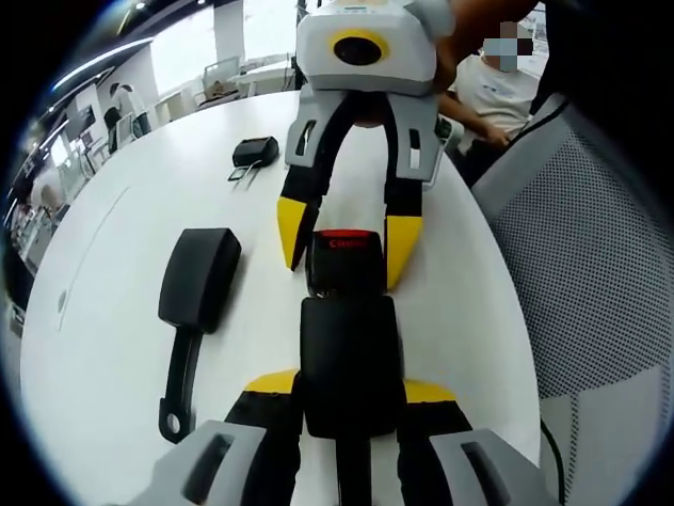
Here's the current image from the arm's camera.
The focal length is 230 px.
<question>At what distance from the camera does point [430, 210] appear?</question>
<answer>~208 millimetres.</answer>
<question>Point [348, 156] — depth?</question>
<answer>~269 millimetres.</answer>
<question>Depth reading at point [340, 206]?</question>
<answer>~208 millimetres.</answer>
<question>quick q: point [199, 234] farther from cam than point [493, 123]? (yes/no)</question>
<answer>No.</answer>
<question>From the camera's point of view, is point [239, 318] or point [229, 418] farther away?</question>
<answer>Point [239, 318].</answer>
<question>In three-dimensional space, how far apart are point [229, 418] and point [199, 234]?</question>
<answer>~134 millimetres.</answer>
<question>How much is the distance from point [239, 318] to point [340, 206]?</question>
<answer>~131 millimetres.</answer>
